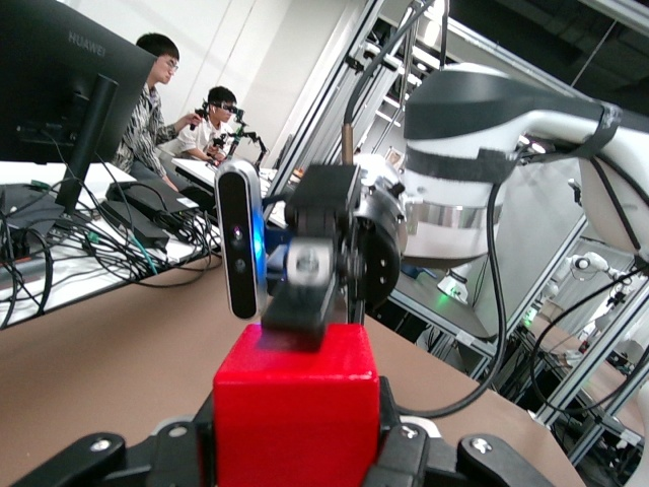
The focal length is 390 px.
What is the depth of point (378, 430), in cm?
11.6
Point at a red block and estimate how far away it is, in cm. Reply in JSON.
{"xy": [296, 411], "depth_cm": 11.2}
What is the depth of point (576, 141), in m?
0.348
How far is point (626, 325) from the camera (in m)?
1.223
